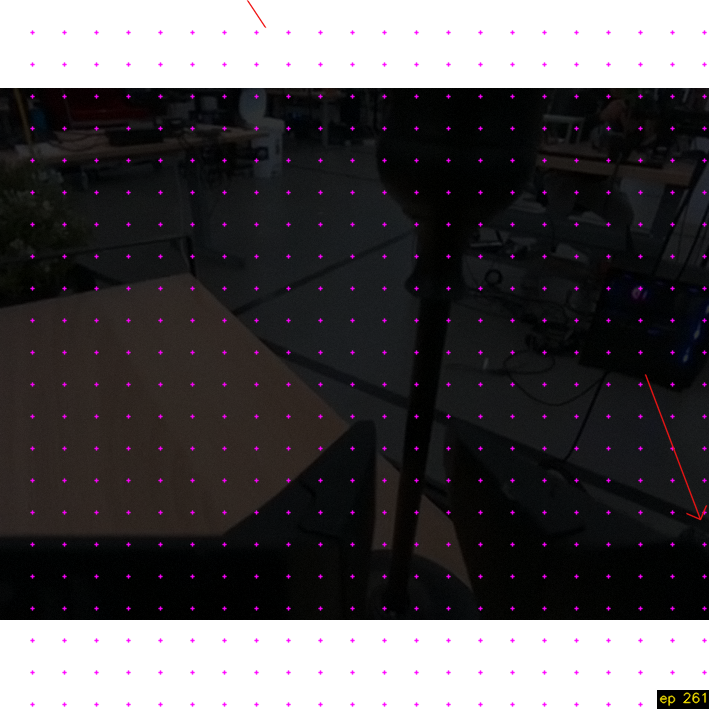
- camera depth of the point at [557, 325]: 2.43 m
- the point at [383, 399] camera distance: 1.95 m
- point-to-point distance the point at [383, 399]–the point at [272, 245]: 1.93 m
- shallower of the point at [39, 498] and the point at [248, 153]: The point at [39, 498]
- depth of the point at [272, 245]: 3.47 m
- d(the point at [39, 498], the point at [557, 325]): 2.52 m
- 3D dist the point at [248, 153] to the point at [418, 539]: 5.12 m
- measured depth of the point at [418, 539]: 0.20 m
